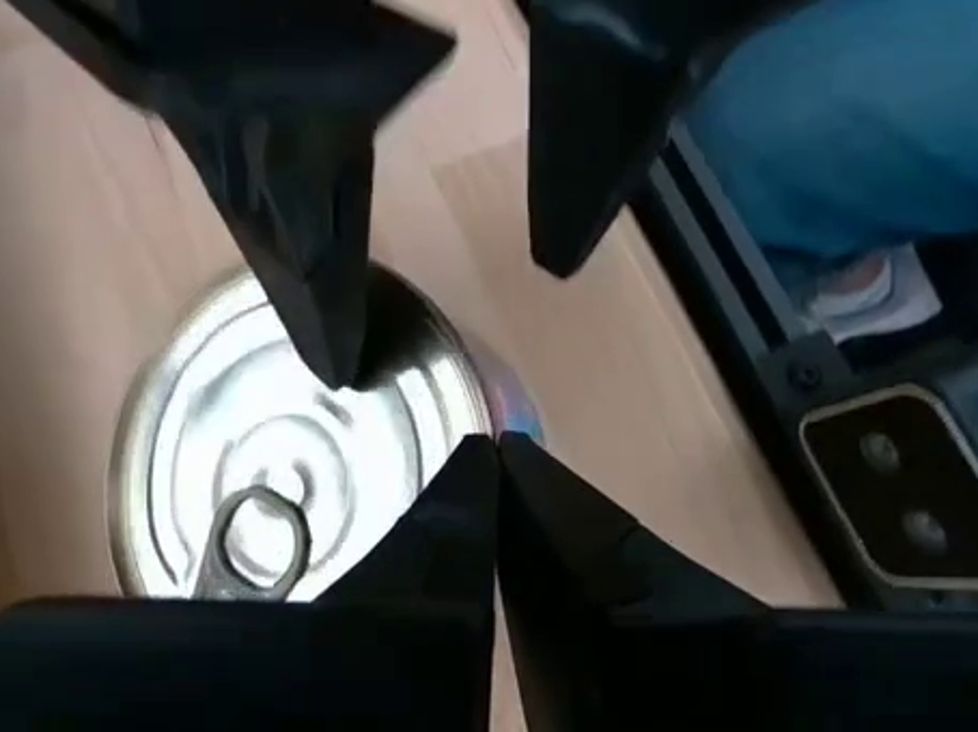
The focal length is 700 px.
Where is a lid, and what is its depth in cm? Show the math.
Position in the image: (235, 423)
Edge pixels: (123, 585), (418, 295)
Apparent size = √((418 - 123)² + (585 - 295)²) = 414 px
Physical size ≈ 7.8 cm
Distance from the camera = focal length · physical size / apparent size = 700 · 7.8 / 414 = 13.2 cm
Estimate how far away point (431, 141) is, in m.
0.210
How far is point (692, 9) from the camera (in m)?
0.124
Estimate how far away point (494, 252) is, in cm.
19.9
